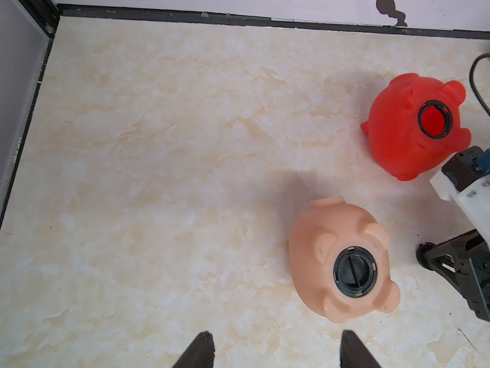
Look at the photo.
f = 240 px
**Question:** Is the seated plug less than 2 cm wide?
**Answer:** No.

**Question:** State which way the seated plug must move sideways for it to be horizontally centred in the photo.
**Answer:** left

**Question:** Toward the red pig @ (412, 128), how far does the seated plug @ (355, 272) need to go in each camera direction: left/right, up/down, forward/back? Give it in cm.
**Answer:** 8 right, 14 up, 5 forward

